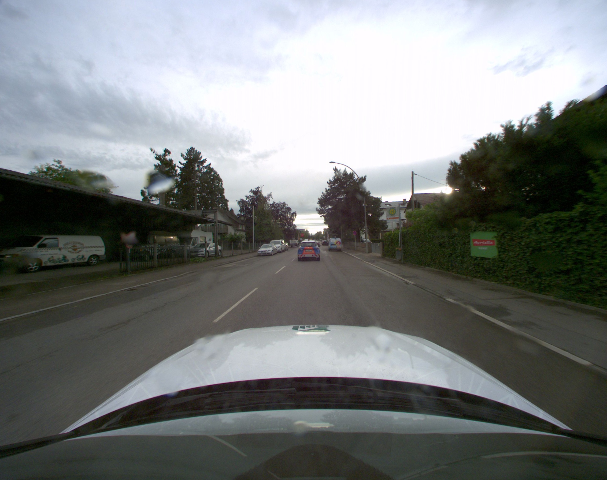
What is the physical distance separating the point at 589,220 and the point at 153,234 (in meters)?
23.3

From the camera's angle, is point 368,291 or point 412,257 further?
point 412,257

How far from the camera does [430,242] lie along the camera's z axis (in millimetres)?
10494

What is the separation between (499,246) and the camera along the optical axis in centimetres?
660

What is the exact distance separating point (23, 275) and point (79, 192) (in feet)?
14.5

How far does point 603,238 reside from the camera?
13.6 feet

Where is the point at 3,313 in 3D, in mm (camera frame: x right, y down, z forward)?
(-7572, 1835, 5661)

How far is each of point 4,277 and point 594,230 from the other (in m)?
19.6

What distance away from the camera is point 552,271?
16.7ft

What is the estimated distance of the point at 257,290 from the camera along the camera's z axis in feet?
23.1

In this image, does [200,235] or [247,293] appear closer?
[247,293]

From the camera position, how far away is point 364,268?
1196cm

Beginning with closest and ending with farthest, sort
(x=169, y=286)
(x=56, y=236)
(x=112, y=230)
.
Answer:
(x=169, y=286) < (x=56, y=236) < (x=112, y=230)

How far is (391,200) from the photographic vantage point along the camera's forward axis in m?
68.5

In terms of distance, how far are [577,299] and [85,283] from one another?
1531 centimetres

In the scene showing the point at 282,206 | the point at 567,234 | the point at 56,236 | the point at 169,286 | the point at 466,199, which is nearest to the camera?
the point at 567,234

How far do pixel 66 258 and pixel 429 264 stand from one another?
1941 cm

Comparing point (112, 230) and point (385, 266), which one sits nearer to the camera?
point (385, 266)

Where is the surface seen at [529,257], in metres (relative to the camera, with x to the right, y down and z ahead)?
(5.54, 0.46, 5.68)

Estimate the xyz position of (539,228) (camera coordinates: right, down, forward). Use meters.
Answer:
(5.49, -0.23, 5.38)

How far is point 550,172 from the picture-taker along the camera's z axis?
555 cm

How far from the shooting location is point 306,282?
811cm

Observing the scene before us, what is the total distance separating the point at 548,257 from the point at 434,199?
5.11 meters
